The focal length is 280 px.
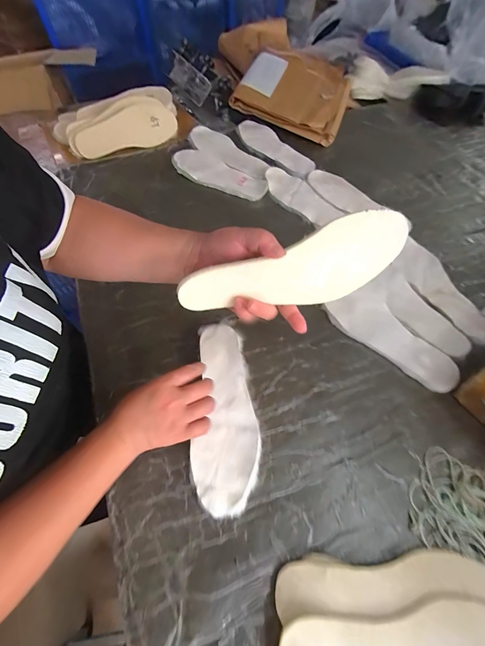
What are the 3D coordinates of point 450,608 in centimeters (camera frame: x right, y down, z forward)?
(22.1, 30.5, 29.8)

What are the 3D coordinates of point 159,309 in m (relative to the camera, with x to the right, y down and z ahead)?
(-0.150, -0.024, 0.510)

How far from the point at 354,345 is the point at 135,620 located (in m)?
0.460

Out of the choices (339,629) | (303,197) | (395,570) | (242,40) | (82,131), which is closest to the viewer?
(339,629)

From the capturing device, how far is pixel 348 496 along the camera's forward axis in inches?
14.70

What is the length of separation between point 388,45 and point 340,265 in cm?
134.1

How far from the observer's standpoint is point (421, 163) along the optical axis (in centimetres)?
74.7

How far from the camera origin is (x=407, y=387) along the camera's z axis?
45.3 cm

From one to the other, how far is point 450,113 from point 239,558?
3.856 feet

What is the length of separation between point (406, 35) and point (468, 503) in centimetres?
145.3

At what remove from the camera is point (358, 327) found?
497mm

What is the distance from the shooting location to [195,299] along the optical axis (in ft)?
1.025

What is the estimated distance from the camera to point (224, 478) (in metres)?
0.360

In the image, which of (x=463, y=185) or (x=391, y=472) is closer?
(x=391, y=472)

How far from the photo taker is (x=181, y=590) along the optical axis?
1.021 ft

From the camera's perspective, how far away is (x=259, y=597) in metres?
0.313

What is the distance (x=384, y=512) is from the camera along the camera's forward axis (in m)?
0.364

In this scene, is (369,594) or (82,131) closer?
(369,594)

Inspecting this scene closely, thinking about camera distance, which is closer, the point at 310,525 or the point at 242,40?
the point at 310,525

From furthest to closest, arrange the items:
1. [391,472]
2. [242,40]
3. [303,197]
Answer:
[242,40]
[303,197]
[391,472]

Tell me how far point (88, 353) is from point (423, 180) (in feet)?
2.794

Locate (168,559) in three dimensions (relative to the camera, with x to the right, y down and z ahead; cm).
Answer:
(-8.7, 27.9, 32.5)

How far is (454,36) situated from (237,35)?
0.684 meters
